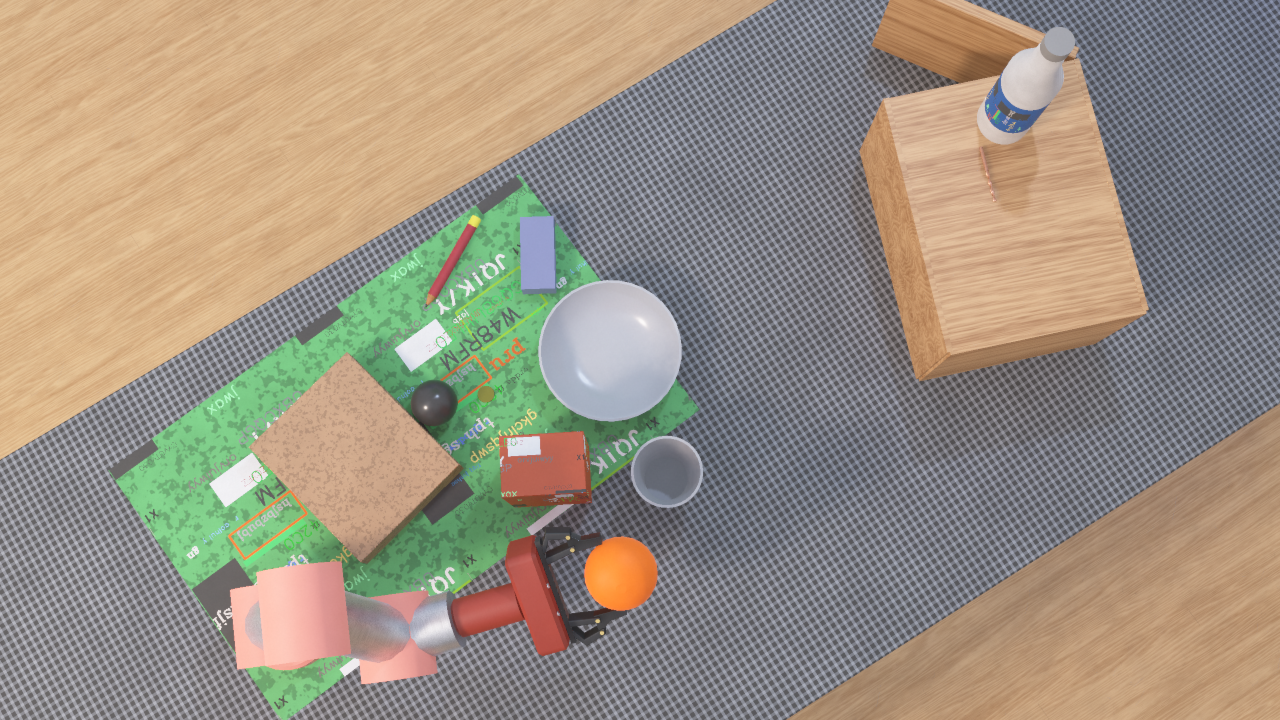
### distance camera the bottle at (1025, 88)
That's 1.50 metres.

### What's the camera's distance to the spot at pixel (315, 230)?
Depth: 2.74 metres.

### Depth reading at the cup at (666, 471)?
Close to 1.78 metres.

### Would the spot at pixel (1267, 695) be more than 6.2 metres from the camera in this shot? Yes or no?
No.

### How far back from the lens is the box at (545, 469)?
That's 1.62 metres.

### camera distance: the block at (538, 255) less than the spot at pixel (262, 22)? Yes or no?
Yes.

